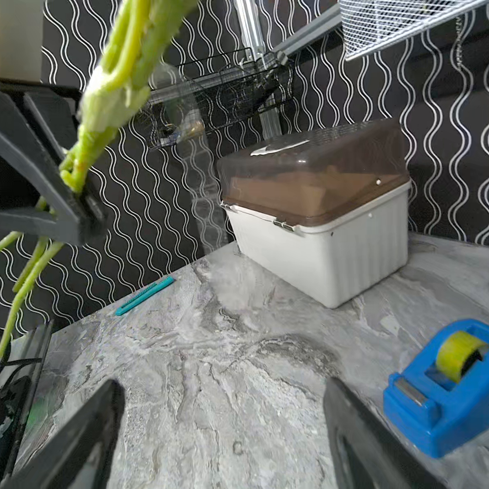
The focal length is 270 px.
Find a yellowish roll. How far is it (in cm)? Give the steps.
Pixel: (462, 347)
Edges: (441, 372), (474, 337)
Span in the image = sqrt((474 - 441)**2 + (372 - 337)**2) = 48 px
True span ~ 3.9 cm
Depth = focal length * true span / span in the image = 270 * 3.9 / 48 = 21.9 cm
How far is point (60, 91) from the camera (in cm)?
17.0
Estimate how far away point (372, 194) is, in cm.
37.0
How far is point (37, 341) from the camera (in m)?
0.61
